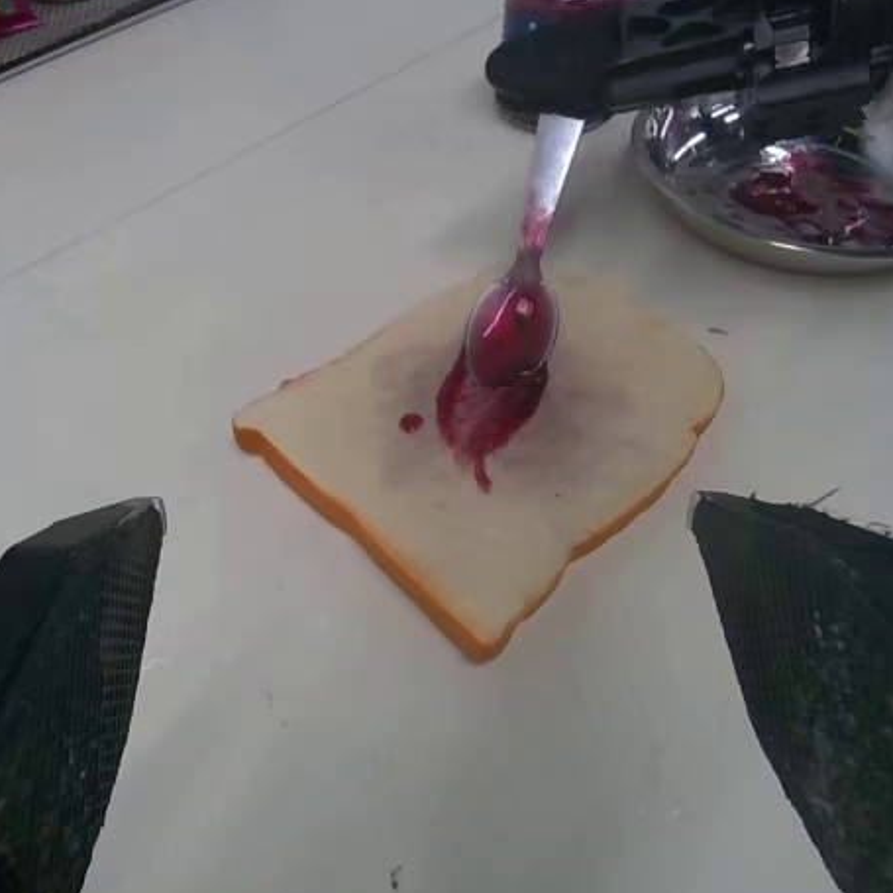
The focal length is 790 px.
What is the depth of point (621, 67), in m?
0.229
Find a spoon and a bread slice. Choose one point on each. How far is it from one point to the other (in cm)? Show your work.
Spoon: pixel (513, 322), depth ~ 23.5 cm
Bread slice: pixel (477, 548), depth ~ 22.2 cm
Offset in the image plane ~ 6.7 cm
Depth offset = 23.5 - 22.2 = 1.3 cm
Distance = sqrt(offset in the image plane**2 + depth offset**2) = sqrt(6.7**2 + 1.3**2) = 6.8 cm
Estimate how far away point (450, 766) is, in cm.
19.1
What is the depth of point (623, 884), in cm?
17.2
